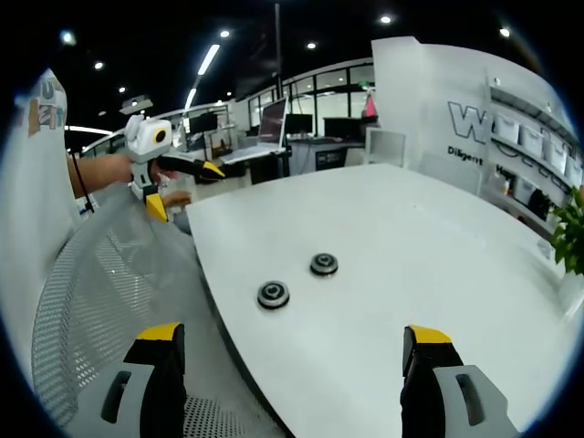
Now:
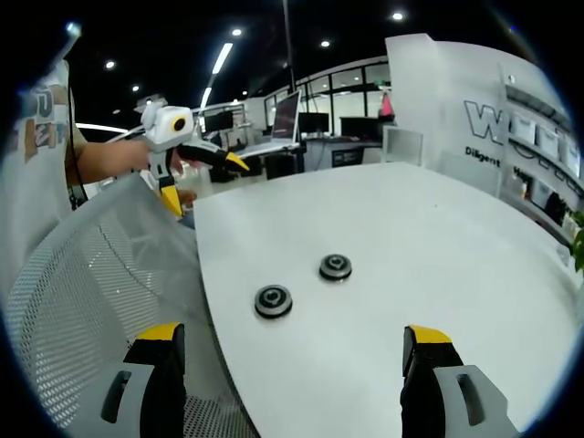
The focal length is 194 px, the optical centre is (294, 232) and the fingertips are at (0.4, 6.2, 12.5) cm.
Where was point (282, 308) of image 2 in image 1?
[281, 300]
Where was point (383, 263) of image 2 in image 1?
[366, 260]
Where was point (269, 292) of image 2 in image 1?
[270, 287]
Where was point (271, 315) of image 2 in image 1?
[272, 306]
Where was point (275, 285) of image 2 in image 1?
[274, 281]
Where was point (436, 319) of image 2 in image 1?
[426, 318]
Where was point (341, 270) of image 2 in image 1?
[329, 267]
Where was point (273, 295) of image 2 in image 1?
[273, 289]
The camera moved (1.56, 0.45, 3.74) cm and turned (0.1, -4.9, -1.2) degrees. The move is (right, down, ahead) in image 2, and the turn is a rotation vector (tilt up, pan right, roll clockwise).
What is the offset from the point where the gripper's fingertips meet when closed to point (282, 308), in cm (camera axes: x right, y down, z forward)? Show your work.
Match in image 1: (281, 300)
Lens distortion: too large to triangulate
Estimated depth: about 19.5 cm
Right of the camera: about -1.3 cm
Down from the camera: about 8.2 cm
From the fingertips = (right, down, depth) - fingertips = (-1.3, 8.2, 19.5) - (0.4, 6.2, 12.5) = (-1.7, 2.0, 7.0) cm
Between the fingers? no
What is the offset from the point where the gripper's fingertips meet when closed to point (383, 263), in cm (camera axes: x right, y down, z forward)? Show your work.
Match in image 1: (366, 260)
Lens distortion: small
Without the rotation = (366, 260) rotated by (-0.1, 4.9, 1.2) degrees = (385, 263)
Shift in x = 385 - 383 = 2 px, too small to triangulate
Estimated depth: about 26.8 cm
Right of the camera: about 13.5 cm
Down from the camera: about 4.7 cm
From the fingertips = (right, down, depth) - fingertips = (13.5, 4.7, 26.8) - (0.4, 6.2, 12.5) = (13.1, -1.5, 14.3) cm
Between the fingers? no
